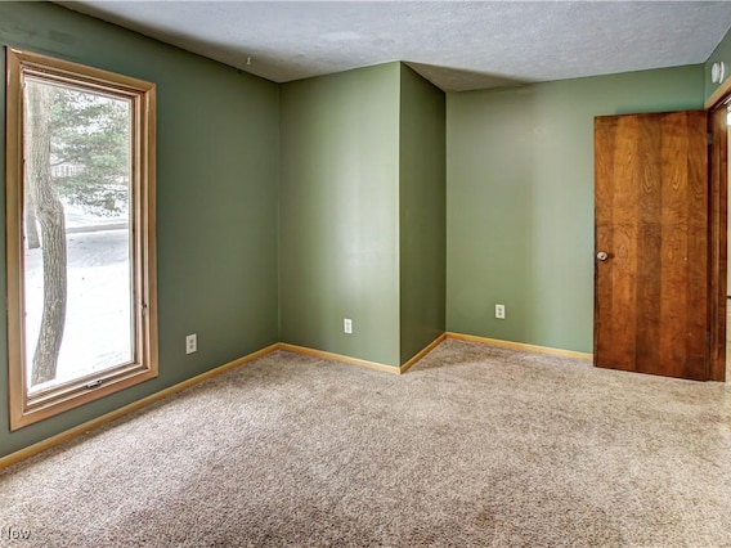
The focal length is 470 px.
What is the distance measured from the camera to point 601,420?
8.99 ft

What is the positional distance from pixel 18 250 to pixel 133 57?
1.33 meters

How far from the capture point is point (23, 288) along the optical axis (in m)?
2.37

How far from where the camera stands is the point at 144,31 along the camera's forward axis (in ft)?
9.27

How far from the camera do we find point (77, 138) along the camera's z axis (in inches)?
103

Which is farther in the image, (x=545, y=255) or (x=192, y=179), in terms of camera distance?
(x=545, y=255)

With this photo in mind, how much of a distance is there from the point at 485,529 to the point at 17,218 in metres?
2.57

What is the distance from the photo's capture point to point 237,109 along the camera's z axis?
11.8 feet

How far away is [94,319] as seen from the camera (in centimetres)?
279

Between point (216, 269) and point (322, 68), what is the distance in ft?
5.70

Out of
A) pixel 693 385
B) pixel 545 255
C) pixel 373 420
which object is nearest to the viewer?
pixel 373 420

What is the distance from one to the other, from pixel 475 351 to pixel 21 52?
12.0ft

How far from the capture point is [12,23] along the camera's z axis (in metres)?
2.26

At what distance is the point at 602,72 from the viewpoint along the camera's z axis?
3.64 m

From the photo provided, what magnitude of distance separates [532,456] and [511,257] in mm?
2179

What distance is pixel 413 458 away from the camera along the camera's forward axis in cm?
233

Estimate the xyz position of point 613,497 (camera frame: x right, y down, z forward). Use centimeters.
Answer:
(107, 96, 199)

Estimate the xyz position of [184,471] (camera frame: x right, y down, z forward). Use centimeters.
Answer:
(-86, 94, 223)

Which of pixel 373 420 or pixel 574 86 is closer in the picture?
pixel 373 420

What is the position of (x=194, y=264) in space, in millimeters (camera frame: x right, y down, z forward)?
(-1214, -69, 3334)

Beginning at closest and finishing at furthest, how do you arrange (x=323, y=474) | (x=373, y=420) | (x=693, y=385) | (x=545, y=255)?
(x=323, y=474) → (x=373, y=420) → (x=693, y=385) → (x=545, y=255)

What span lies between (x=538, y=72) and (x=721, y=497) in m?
3.05

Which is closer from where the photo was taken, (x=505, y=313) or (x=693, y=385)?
(x=693, y=385)
